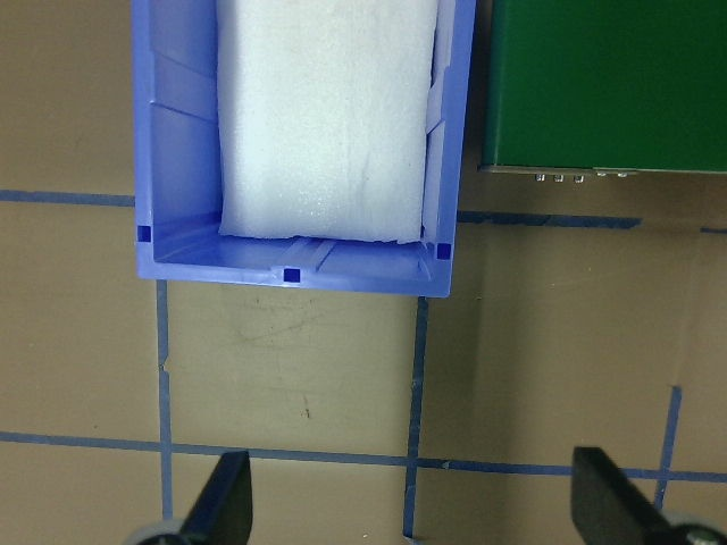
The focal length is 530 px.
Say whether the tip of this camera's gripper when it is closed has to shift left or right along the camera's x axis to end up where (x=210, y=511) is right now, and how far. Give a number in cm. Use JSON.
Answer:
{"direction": "left", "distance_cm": 4.6}

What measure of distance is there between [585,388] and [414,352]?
163 mm

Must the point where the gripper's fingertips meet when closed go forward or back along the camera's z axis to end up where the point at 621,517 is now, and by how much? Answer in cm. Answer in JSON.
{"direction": "back", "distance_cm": 4.4}

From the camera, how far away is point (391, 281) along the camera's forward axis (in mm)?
331

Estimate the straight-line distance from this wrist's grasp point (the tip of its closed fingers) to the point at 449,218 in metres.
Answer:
0.19

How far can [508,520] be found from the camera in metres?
0.52

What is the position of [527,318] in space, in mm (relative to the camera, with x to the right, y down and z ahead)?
(146, 40, 478)

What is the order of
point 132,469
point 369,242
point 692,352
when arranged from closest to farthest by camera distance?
point 369,242, point 692,352, point 132,469

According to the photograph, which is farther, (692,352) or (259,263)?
(692,352)

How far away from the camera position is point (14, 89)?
17.91 inches

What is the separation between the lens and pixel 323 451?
509mm

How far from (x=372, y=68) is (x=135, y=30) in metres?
0.17

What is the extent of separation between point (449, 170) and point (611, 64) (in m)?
0.15

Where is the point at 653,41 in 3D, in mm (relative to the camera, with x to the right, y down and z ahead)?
(199, -162, 364)

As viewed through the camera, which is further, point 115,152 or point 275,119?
point 115,152

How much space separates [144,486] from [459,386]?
0.33m

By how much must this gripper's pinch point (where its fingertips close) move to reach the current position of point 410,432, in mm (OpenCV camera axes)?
(30, 93, 342)

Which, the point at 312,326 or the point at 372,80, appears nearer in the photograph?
the point at 372,80

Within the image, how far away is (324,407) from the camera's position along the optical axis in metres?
0.50

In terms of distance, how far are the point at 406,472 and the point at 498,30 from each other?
15.53 inches

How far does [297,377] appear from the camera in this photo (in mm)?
496

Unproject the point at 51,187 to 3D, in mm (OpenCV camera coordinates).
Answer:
(-281, -78, 470)

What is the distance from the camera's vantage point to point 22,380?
506 millimetres

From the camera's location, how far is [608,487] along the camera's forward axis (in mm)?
123

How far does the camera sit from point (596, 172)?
1.262 feet

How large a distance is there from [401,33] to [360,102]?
60mm

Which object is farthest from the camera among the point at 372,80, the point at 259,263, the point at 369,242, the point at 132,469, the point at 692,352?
the point at 132,469
